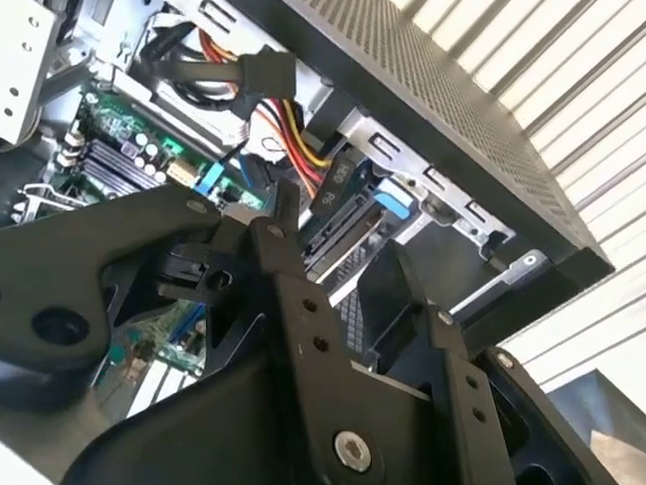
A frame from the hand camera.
Question: How far do you reckon the surface at x=406, y=180 is from the surface at x=637, y=66 (centimeters)?
Answer: 22.2 cm.

Question: How far is the surface at x=33, y=401 from me, looking through this camera (centimeters)?
Answer: 6.0 cm.

Question: The surface at x=491, y=75 — depth (centimeters)?
Answer: 30.5 cm.

Question: The surface at x=289, y=239 vs the surface at x=495, y=104: is the first one farther from the camera? True or false?
Answer: False.

Question: Distance of the surface at x=281, y=57 from the lens (centimeters)?
Answer: 14.1 cm.

Question: From the surface at x=495, y=104, how far is the surface at x=491, y=75 (centimeters)?
Answer: 2.4 cm.

